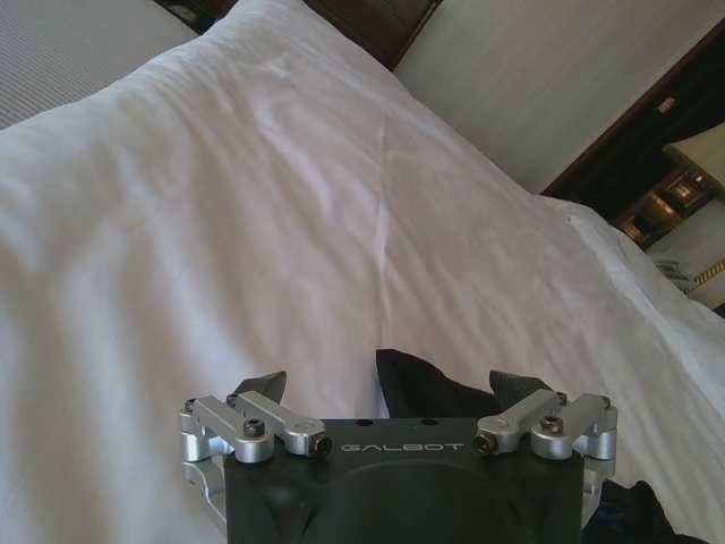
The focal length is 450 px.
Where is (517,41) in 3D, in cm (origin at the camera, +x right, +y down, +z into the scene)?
(98.8, -153.0, 286.2)

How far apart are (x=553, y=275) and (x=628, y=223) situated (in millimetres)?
1788

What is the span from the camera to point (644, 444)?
0.54 meters

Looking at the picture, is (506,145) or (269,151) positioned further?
(506,145)

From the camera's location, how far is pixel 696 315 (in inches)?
48.37

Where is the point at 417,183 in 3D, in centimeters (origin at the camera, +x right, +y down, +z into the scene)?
(8.0, -14.3, 67.0)

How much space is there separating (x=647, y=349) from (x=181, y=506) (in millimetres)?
880

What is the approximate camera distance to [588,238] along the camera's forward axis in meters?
1.35

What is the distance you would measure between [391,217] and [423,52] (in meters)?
2.79

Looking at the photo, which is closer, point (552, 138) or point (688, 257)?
point (688, 257)

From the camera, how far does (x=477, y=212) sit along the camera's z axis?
30.30 inches

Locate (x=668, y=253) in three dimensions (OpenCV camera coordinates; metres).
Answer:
(1.548, -0.126, 2.248)

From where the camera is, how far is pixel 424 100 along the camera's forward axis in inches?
120.70

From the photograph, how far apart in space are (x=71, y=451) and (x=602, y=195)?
377.0cm

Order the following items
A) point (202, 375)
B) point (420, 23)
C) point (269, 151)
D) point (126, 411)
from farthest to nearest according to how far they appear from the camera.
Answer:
1. point (420, 23)
2. point (269, 151)
3. point (202, 375)
4. point (126, 411)

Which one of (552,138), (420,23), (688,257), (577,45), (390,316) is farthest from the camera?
(552,138)

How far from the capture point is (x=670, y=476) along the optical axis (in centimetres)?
52.7

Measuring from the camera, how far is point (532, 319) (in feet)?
1.94

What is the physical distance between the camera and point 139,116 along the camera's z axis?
37.9 cm

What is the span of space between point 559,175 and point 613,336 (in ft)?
9.75

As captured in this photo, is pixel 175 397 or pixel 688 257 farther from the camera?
pixel 688 257

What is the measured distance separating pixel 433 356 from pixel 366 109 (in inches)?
21.38

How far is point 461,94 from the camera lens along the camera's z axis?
10.015ft
